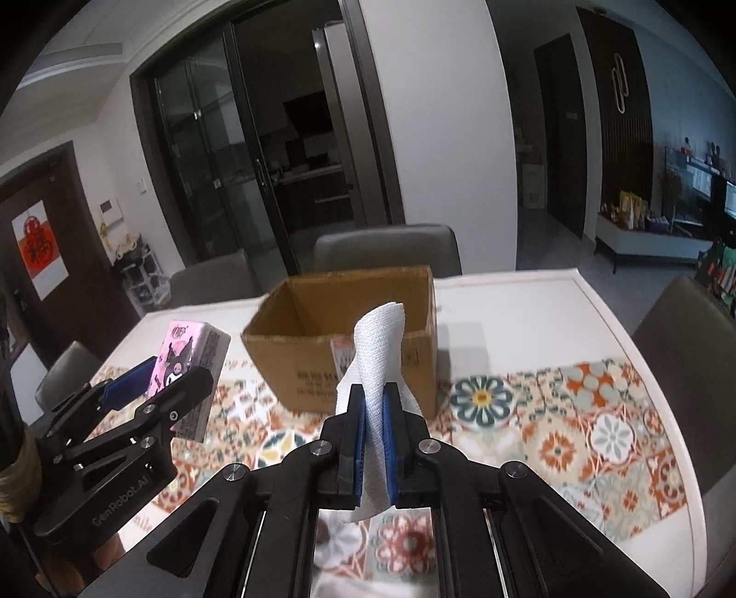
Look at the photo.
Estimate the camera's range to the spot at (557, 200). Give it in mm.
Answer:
2506 mm
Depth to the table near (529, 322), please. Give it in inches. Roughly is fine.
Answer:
18 in
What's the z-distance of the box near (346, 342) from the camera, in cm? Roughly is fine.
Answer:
28 cm
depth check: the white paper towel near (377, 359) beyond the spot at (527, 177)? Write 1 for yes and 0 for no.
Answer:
0
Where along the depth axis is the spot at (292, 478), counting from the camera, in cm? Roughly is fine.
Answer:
6 cm
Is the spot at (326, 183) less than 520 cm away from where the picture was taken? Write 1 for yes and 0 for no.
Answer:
1
